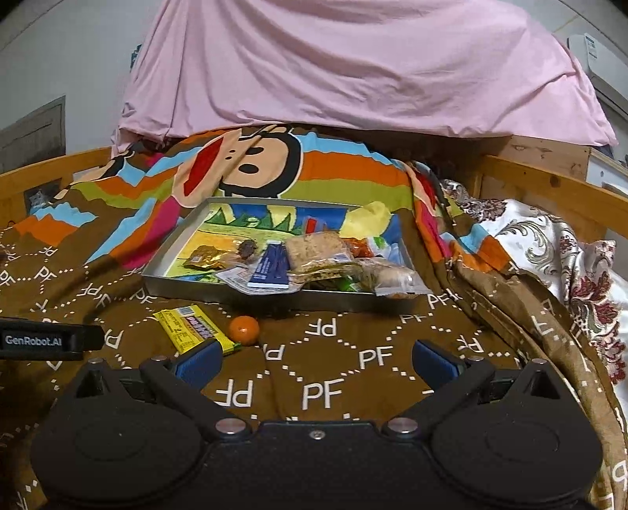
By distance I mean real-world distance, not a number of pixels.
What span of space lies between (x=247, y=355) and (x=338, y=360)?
8.5 centimetres

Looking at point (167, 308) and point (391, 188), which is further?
point (391, 188)

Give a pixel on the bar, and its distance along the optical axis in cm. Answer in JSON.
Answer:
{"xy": [196, 328], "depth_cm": 27.6}

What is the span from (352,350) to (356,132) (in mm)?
634

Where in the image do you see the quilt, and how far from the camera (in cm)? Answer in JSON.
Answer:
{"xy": [334, 392], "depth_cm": 21.6}

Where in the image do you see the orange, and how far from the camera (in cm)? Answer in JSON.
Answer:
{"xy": [244, 330], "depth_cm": 28.9}

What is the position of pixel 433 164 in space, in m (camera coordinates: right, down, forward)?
(0.379, -0.345, 0.863)

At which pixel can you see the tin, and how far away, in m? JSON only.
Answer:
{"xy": [169, 283], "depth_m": 0.339}

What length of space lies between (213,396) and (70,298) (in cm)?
25.6

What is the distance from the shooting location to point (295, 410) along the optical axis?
200 mm

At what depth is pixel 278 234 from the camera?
0.50m

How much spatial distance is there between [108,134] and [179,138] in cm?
57.5

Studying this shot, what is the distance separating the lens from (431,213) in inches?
21.22

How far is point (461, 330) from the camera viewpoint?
285 mm

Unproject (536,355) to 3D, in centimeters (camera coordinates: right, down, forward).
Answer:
(19.3, 7.5, 19.7)

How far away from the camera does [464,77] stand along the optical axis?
0.55 meters

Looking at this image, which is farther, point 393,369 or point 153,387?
point 393,369

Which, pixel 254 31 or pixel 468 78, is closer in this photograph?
pixel 468 78

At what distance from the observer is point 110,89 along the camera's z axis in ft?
2.93

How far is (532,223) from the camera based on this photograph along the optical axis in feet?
1.22

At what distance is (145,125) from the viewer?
715mm
